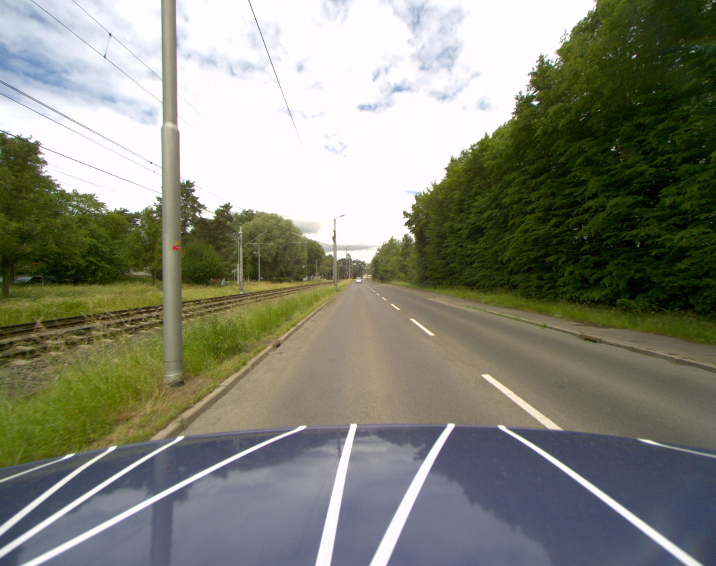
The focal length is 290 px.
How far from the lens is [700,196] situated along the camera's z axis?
321 inches

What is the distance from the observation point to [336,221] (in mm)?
34295

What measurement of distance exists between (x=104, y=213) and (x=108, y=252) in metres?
8.21

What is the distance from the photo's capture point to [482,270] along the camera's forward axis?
2218 centimetres

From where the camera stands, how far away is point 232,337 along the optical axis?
5953mm

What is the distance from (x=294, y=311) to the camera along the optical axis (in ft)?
40.0

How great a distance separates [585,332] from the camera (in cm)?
869

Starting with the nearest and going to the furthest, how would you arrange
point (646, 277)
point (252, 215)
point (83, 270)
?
point (646, 277), point (83, 270), point (252, 215)

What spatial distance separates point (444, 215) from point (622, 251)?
1622 centimetres

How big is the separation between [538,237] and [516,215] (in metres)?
2.13

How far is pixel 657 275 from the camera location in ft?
31.4

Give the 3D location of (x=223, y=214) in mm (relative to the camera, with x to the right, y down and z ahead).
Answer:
(-21589, -10927, 45697)

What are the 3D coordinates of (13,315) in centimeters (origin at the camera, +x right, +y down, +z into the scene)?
(-1547, 148, 1275)

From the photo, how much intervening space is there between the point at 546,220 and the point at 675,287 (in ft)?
18.7

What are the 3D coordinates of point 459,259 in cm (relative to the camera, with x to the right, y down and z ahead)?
(850, -199, 2426)

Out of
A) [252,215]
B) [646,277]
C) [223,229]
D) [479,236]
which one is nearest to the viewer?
[646,277]

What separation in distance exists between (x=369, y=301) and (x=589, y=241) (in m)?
12.0

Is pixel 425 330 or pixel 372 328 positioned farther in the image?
pixel 372 328

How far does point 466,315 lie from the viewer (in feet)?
41.3

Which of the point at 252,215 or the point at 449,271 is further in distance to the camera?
the point at 252,215

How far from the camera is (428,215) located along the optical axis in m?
34.2

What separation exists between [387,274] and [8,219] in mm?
61865
